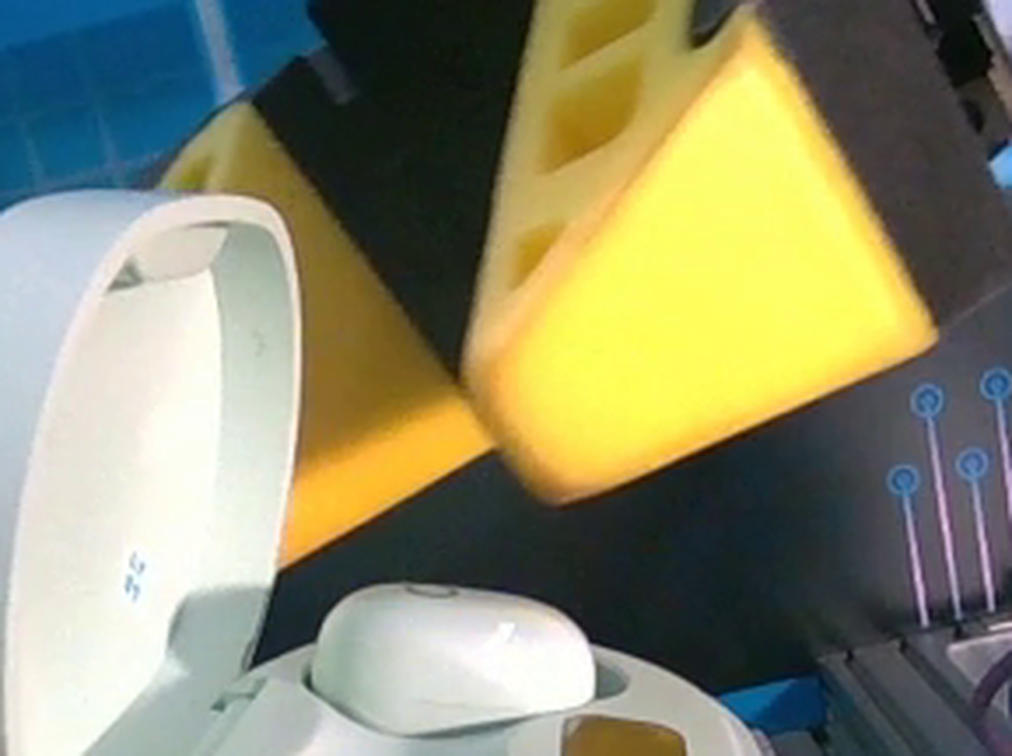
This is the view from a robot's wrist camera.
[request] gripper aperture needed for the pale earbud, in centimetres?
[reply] 1.0 cm
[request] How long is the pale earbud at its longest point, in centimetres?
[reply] 2.0 cm
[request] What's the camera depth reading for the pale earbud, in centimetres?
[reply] 9.4 cm
